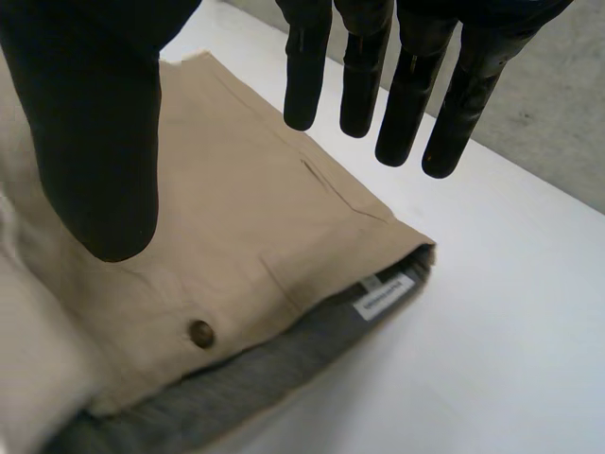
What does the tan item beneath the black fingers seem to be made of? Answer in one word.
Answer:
Fabric
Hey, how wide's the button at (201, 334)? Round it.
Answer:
Maybe 2cm.
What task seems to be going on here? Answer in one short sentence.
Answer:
A robot hand seems to be reaching to handle a garment.
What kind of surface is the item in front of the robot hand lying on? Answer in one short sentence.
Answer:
It is lying on a smooth white surface.
